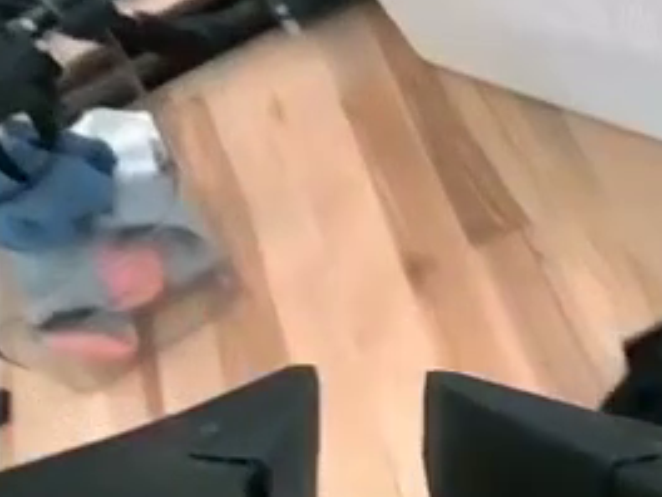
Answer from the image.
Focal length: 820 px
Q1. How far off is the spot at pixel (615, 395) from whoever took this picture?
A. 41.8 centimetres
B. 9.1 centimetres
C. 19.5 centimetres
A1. A

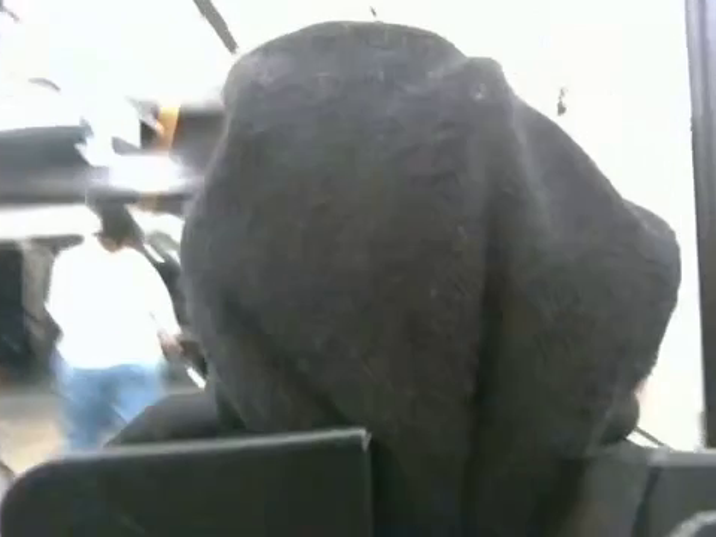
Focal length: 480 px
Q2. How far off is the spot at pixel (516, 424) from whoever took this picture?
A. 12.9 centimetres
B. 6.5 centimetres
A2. B

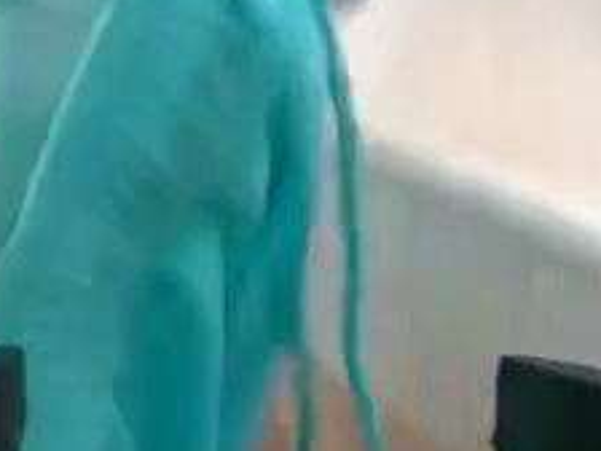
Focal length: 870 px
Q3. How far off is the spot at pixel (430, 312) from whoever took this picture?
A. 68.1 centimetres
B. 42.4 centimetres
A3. B

